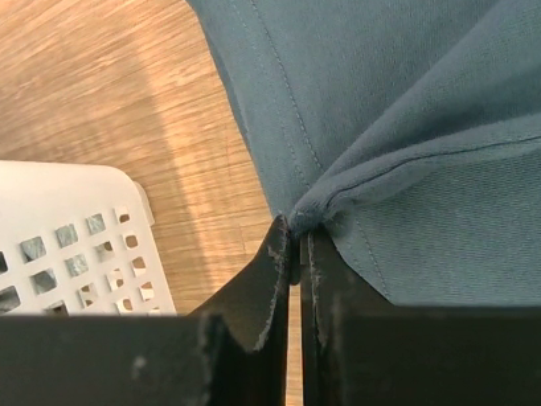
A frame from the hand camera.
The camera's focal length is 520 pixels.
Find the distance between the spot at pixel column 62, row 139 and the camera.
Somewhere near 24.6 cm.
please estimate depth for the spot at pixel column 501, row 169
The camera is 13.3 cm from the spot at pixel column 501, row 169.
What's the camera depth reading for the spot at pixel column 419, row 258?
It's roughly 15.4 cm from the lens.
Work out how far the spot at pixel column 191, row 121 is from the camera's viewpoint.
About 19.7 cm.
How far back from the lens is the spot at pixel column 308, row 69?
Its depth is about 16.0 cm.
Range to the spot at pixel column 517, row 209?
Estimated at 13.4 cm.
